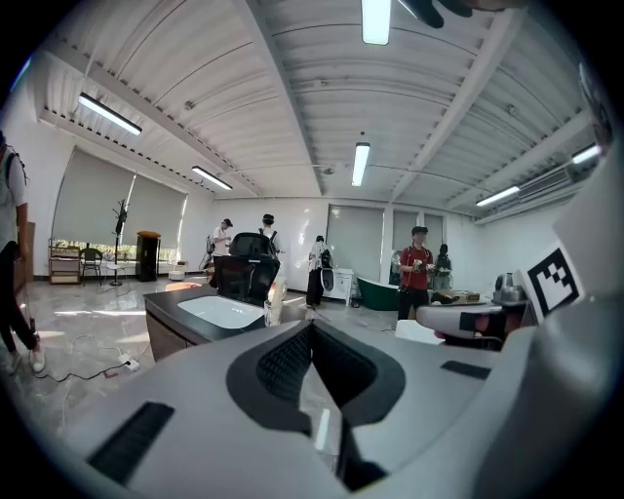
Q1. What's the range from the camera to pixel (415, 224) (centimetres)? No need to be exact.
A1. 367 cm.

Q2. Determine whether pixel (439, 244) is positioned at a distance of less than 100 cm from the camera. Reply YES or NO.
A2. NO.

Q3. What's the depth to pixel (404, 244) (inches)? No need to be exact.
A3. 145 in.

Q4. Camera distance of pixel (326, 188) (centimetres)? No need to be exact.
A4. 373 cm.

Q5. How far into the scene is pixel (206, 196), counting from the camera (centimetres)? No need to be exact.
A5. 405 cm.

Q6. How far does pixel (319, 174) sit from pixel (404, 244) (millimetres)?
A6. 2895 mm.

